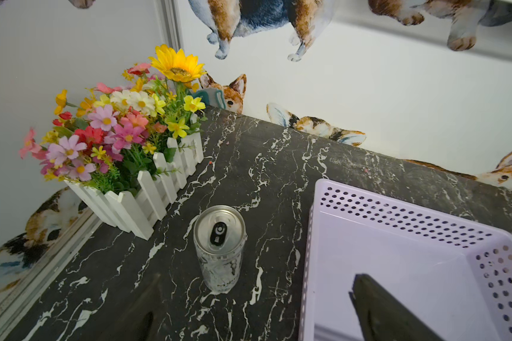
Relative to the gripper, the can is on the left.
